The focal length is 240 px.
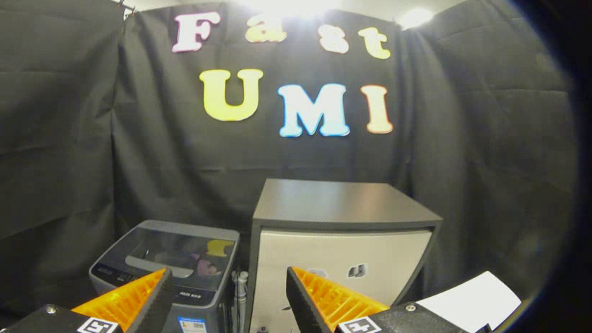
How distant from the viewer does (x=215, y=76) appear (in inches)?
44.27

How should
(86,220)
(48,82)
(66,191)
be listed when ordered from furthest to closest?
(86,220) > (66,191) > (48,82)

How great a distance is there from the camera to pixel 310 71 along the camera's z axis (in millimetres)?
1213

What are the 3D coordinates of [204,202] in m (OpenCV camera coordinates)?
(-0.466, 0.216, 1.141)

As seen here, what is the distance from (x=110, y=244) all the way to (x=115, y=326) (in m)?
1.19

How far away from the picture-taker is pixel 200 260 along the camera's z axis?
1.807ft

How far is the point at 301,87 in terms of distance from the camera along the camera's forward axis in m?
1.21

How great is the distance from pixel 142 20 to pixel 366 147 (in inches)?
60.28

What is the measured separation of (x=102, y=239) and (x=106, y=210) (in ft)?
0.56

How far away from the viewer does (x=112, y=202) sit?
0.89 meters

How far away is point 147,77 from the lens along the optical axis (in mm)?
968

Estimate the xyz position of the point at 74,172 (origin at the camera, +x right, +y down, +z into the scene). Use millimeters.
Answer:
(-918, 19, 669)

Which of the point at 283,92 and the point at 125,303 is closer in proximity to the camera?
the point at 125,303

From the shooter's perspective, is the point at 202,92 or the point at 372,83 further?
the point at 372,83

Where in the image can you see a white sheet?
(479, 302)

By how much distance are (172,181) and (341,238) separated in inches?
39.62

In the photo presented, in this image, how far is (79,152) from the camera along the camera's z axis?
2.280 ft

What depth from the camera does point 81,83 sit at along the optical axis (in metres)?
0.66

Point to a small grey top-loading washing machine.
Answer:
(180, 280)
